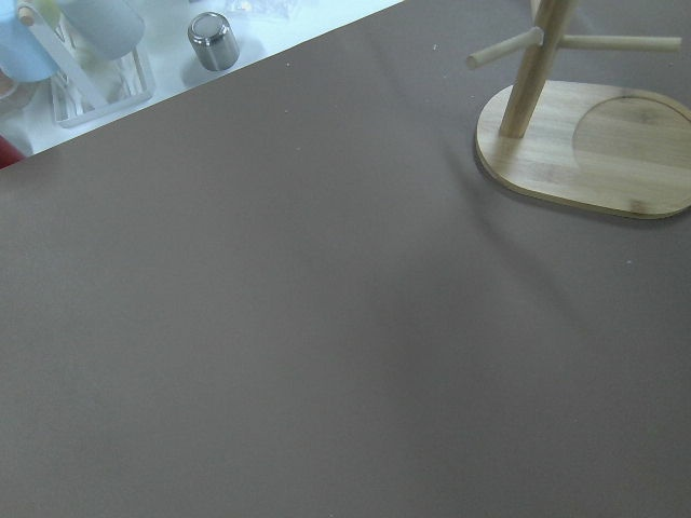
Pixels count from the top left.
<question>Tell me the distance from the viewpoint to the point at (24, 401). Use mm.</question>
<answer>446 millimetres.</answer>
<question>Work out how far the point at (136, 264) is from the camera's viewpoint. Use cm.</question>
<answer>48.4 centimetres.</answer>
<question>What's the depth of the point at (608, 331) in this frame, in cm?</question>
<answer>42.2 centimetres.</answer>
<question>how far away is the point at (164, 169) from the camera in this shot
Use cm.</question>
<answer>52.1 centimetres.</answer>
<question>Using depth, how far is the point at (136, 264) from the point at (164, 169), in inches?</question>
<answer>4.2 inches.</answer>
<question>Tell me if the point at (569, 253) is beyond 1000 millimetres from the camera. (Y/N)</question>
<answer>N.</answer>
